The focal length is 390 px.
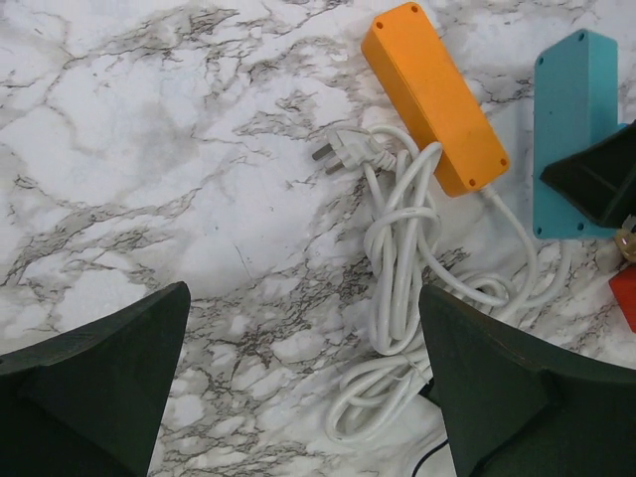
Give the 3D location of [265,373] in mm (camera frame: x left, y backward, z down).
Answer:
(41, -290, 97)

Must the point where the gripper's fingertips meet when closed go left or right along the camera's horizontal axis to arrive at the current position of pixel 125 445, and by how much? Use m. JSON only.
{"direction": "left", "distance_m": 0.044}

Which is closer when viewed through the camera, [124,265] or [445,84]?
[124,265]

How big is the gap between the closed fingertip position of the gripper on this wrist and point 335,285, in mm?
161

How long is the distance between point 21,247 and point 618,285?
1.625 feet

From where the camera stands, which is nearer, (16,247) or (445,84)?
(16,247)

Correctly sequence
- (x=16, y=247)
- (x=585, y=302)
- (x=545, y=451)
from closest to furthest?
(x=545, y=451) → (x=16, y=247) → (x=585, y=302)

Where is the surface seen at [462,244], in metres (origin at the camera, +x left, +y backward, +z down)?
(-0.123, -0.338, 0.001)

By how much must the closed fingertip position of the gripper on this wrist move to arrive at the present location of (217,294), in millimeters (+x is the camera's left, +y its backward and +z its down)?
(70, -138, 19)

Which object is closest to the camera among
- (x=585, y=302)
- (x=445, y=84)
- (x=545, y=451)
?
(x=545, y=451)

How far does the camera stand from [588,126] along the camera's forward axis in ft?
0.921

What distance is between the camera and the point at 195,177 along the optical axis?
292 millimetres

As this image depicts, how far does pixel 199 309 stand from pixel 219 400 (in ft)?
0.222

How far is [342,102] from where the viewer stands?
32.5 cm

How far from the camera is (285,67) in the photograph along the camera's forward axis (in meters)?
0.316

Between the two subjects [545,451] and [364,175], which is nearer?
[545,451]

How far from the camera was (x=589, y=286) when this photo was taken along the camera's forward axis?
0.366 meters

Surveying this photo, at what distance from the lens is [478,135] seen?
12.45 inches

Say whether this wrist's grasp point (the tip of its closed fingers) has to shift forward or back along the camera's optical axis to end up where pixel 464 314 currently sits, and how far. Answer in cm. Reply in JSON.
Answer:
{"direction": "back", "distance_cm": 4.0}

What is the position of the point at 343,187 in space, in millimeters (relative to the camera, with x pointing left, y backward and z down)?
(-18, -318, -46)

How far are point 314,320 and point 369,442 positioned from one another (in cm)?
10.6

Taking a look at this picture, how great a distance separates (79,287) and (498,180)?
13.80 inches

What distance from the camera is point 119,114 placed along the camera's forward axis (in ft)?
0.929

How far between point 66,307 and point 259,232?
142 millimetres

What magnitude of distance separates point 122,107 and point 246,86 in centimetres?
9.3

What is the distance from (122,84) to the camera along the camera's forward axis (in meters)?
0.286

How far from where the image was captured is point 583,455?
0.201ft
